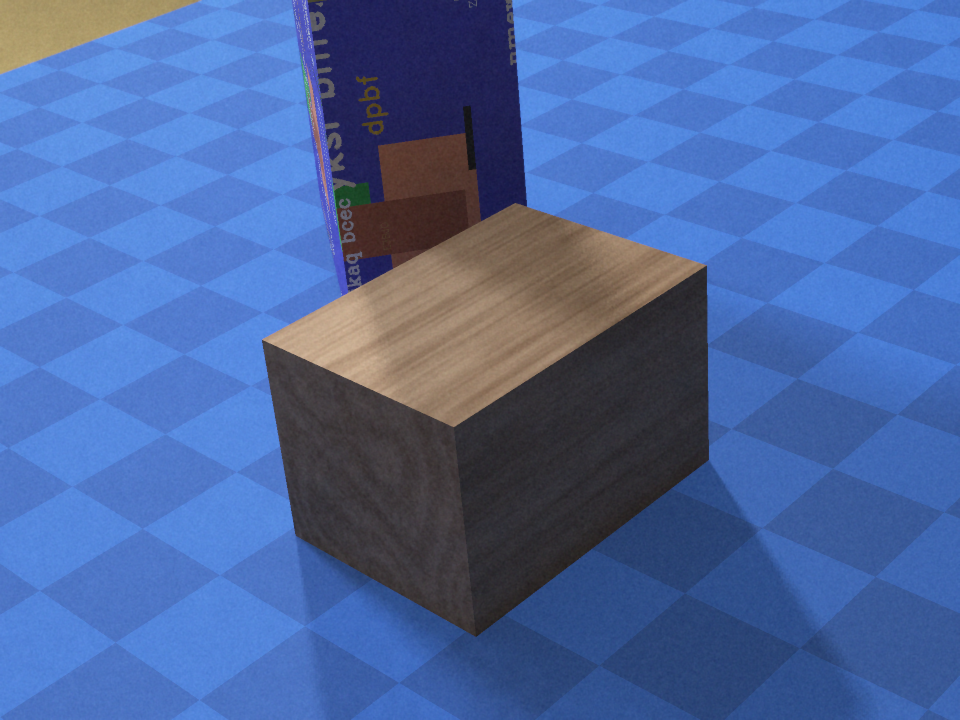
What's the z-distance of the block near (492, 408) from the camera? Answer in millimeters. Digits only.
247

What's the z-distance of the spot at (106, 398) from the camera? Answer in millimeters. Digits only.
336

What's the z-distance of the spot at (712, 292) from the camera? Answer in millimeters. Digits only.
354

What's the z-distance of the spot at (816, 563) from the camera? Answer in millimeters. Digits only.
271

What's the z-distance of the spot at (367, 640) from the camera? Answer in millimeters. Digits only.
263

